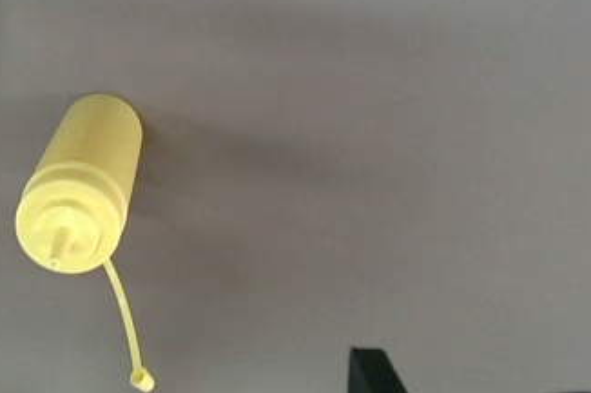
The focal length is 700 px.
The distance separating the yellow bottle seen at (86,178) from the fingertips is 0.247 m.
